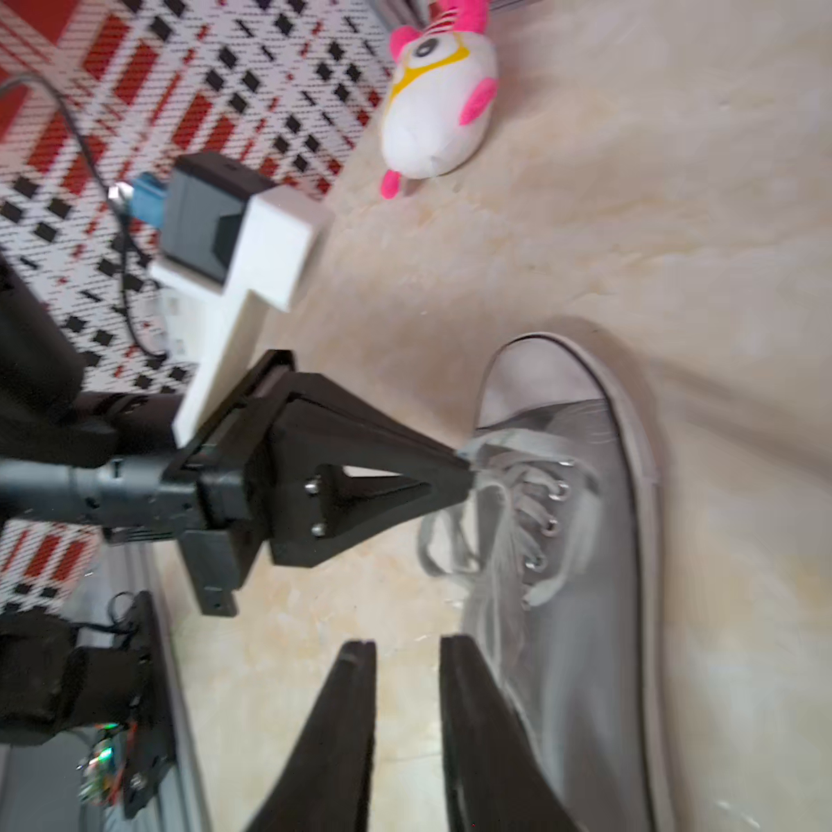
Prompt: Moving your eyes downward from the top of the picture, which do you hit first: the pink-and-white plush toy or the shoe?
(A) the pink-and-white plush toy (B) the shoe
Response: A

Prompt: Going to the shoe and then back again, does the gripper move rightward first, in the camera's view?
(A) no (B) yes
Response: B

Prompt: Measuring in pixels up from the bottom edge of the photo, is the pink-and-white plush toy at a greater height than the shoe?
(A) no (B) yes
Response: B

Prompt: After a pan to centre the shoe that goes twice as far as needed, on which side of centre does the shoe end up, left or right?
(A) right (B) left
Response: B

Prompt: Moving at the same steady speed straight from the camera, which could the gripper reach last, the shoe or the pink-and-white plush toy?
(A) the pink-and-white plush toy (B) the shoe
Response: A

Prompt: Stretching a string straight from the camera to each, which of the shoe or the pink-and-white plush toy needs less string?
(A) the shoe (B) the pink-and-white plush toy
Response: A

